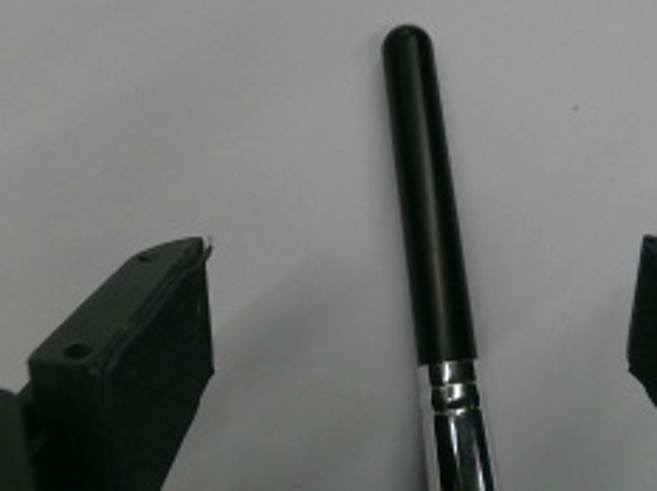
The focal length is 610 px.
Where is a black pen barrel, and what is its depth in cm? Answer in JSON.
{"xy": [413, 97], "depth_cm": 13.3}
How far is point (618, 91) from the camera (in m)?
0.145
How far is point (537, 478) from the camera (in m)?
0.123
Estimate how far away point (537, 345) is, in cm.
12.9
